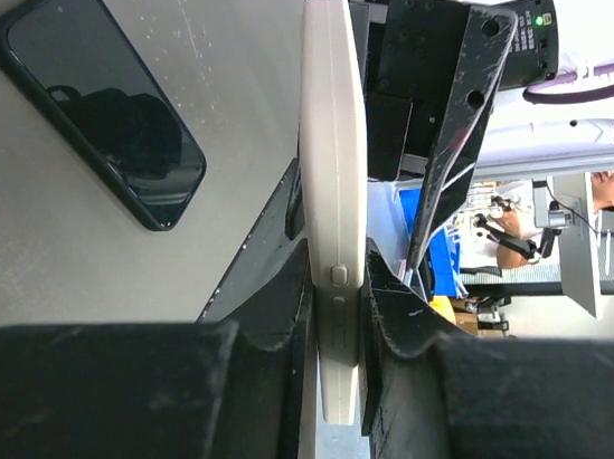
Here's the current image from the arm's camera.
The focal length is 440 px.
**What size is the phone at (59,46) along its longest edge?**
14.9 centimetres

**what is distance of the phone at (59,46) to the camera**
22.9 centimetres

